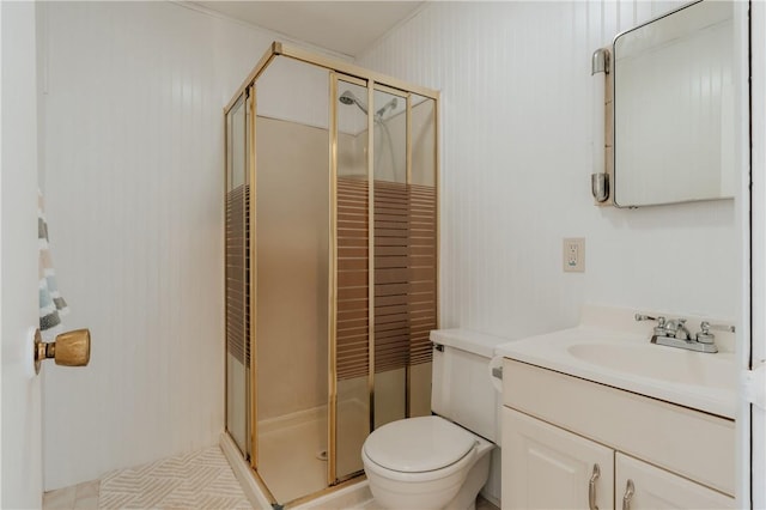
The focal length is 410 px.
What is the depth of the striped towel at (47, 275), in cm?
98.4
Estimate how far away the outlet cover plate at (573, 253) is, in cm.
156.9
